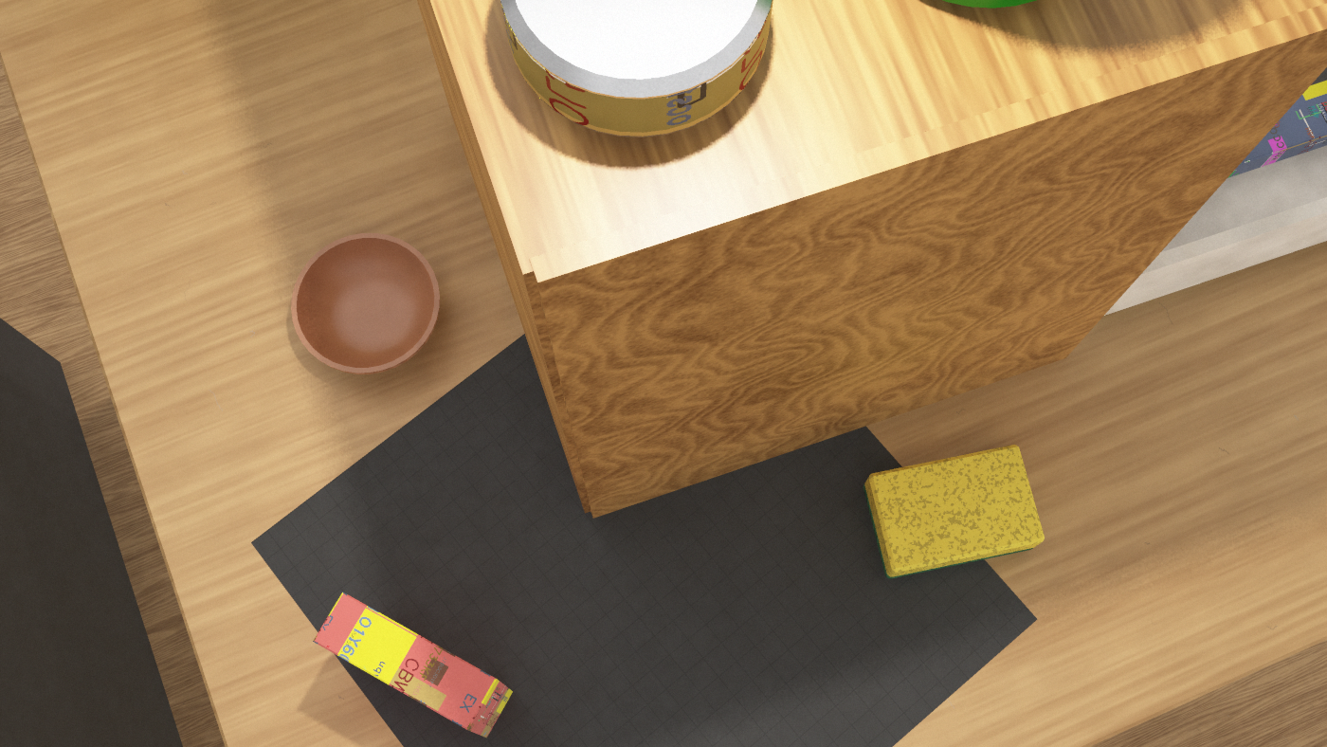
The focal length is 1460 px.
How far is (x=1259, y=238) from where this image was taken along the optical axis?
2.605 ft

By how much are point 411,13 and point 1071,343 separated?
1.463 ft

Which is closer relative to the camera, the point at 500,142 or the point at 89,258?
the point at 500,142

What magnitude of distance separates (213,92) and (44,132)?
104 millimetres

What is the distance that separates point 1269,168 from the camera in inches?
34.19

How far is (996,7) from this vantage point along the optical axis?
473mm

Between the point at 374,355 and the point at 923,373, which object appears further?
the point at 374,355

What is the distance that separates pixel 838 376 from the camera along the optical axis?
2.300 ft

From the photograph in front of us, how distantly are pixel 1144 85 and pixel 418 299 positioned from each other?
48.3 centimetres

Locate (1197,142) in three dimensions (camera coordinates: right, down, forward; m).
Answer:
(0.199, -0.086, 0.546)

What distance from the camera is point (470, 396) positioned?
840mm

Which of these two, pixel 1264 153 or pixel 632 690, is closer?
pixel 632 690

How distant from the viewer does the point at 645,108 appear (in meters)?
0.443

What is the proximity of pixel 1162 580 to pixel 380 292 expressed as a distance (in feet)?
1.547

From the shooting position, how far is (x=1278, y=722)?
1531mm

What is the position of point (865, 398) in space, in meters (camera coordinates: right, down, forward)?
(0.106, 0.013, 0.767)

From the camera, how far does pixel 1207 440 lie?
2.733 ft
